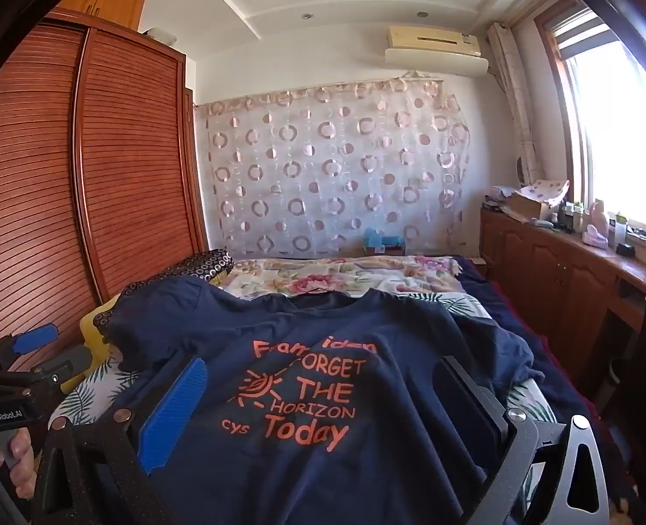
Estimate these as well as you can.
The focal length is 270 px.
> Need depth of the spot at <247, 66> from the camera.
about 1.92m
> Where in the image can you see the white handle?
no white handle visible
